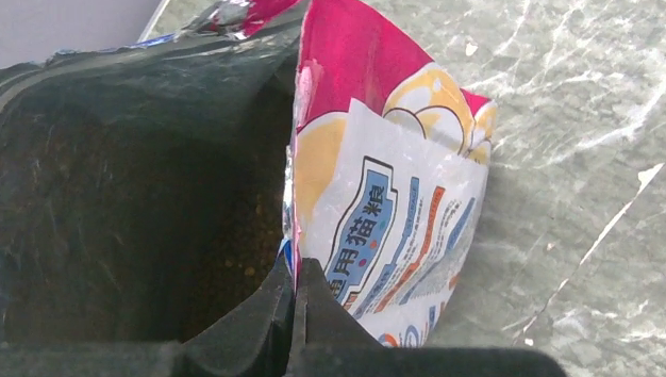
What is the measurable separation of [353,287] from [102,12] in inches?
19.53

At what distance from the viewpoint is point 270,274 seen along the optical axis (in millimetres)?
121

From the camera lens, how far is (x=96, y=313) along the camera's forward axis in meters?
0.204

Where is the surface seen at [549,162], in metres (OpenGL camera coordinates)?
(0.182, 0.022, -0.394)

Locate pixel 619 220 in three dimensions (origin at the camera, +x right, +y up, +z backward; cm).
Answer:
(22.9, -2.6, -37.4)

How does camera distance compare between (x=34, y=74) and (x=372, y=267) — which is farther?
(x=372, y=267)

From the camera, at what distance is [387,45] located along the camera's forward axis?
0.542 feet

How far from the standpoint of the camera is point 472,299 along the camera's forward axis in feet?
1.318

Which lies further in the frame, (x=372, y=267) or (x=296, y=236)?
(x=372, y=267)

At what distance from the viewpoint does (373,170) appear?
0.171m

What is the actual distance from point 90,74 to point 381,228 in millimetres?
120

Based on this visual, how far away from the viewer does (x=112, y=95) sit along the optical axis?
0.169 m

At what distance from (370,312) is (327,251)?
0.068 meters

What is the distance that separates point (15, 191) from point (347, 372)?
0.181m

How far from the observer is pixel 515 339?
388 mm

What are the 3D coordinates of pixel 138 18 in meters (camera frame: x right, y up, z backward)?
(-0.236, 0.206, -0.559)

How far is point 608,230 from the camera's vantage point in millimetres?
376

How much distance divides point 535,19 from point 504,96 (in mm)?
70

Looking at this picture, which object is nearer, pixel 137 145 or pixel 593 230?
pixel 137 145

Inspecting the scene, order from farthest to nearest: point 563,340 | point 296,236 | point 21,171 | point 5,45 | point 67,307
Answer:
1. point 5,45
2. point 563,340
3. point 67,307
4. point 21,171
5. point 296,236

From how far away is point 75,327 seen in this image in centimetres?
19.5

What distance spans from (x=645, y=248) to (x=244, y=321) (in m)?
0.383

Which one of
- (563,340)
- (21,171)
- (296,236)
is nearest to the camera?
(296,236)
